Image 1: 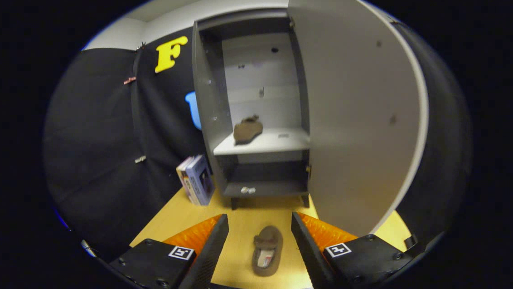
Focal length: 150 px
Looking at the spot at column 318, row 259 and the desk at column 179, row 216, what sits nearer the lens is the spot at column 318, row 259.
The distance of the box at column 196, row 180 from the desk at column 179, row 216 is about twenty-four centimetres.
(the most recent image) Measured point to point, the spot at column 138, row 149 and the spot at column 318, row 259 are one hundred thirteen centimetres apart.
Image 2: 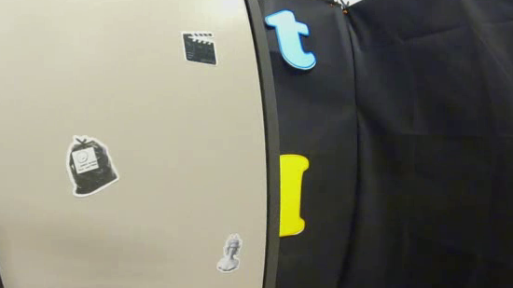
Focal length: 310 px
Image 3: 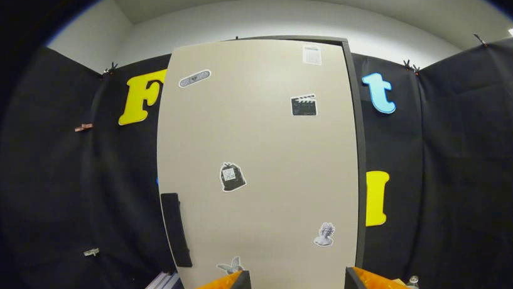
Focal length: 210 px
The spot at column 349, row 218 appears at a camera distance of twenty-eight centimetres.
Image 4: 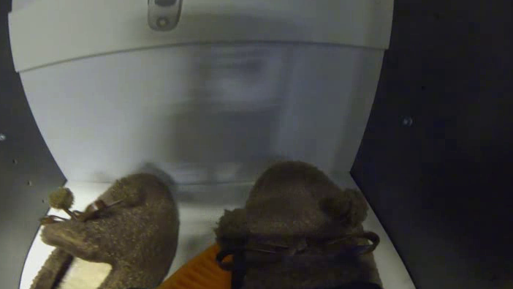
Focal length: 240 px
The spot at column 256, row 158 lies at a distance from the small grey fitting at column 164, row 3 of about seventeen centimetres.
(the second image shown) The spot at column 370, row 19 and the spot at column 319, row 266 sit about one hundred one centimetres from each other.
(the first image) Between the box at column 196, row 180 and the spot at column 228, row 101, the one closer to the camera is the box at column 196, row 180.
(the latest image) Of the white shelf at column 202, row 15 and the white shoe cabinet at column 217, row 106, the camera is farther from the white shoe cabinet.
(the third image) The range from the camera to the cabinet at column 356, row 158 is twenty-nine centimetres.
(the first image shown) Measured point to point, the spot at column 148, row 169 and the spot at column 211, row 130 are seventy-seven centimetres apart.
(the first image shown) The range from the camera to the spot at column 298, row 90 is sixty-three centimetres.
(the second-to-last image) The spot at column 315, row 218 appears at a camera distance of twenty-nine centimetres.
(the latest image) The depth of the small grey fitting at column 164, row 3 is thirteen centimetres.
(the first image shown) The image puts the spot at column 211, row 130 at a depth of fifty centimetres.
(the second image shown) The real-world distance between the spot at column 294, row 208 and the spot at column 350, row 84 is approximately fifty-three centimetres.
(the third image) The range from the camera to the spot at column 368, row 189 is seventy-eight centimetres.
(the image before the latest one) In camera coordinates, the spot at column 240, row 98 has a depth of thirty-three centimetres.
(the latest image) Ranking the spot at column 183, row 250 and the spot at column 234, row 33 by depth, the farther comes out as the spot at column 183, row 250.
